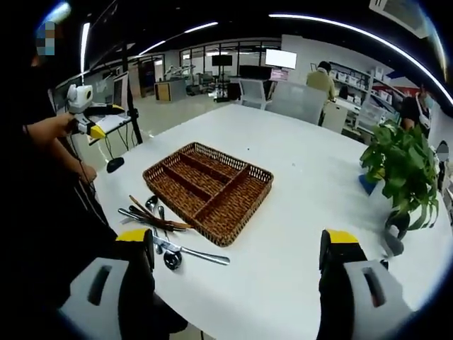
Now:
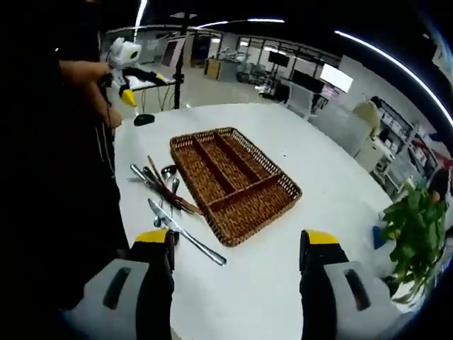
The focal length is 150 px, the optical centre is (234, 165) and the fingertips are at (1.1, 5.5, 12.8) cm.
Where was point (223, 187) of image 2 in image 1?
[201, 198]
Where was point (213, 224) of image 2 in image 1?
[204, 232]
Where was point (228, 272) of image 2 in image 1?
[232, 267]
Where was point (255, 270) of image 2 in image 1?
[257, 258]
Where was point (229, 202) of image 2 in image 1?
[211, 208]
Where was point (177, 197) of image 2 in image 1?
[166, 222]
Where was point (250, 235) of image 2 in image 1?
[239, 229]
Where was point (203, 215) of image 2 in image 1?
[193, 228]
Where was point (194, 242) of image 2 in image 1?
[195, 253]
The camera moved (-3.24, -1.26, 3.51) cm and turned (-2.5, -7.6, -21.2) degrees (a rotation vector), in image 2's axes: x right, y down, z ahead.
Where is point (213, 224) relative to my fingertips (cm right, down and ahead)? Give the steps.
In image 1: (204, 232)
Lens distortion: small
Without the rotation = (204, 232) rotated by (2.5, 7.6, 21.2) degrees = (204, 212)
Parallax in y = 212 - 224 = -12 px
Pixels from centre = 212 - 165 = 47 px
Depth = (focal length × move down - pixels from centre × move ahead) / parallax = (150 × (-1.26) - 47 × 3.51) / (-12) = (-189 - 164.97) / (-12) = -353.97 / (-12) = 29.5 cm
Right of the camera ≈ -4.5 cm
Down from the camera ≈ 12.5 cm
Offset = (right, down, depth) - fingertips = (-4.5, 12.5, 29.5) - (1.1, 5.5, 12.8) = (-5.6, 7.0, 16.7) cm
Between the fingers? no
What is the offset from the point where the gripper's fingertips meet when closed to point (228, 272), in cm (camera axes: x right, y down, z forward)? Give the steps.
In image 1: (232, 267)
Lens distortion: too large to triangulate
Depth by eye ≈ 24.9 cm
Right of the camera ≈ -1.2 cm
Down from the camera ≈ 21.9 cm
Offset = (right, down, depth) - fingertips = (-1.2, 21.9, 24.9) - (1.1, 5.5, 12.8) = (-2.3, 16.4, 12.1) cm
Between the fingers? no
